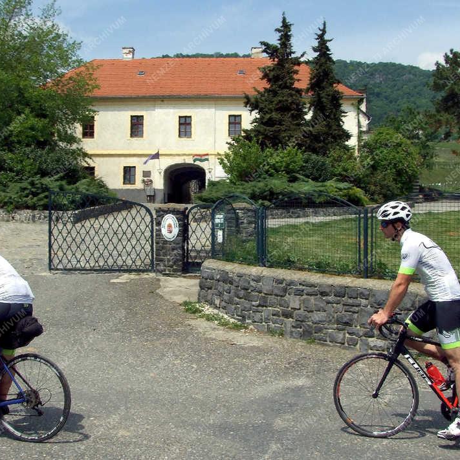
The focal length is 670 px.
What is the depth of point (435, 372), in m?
5.246
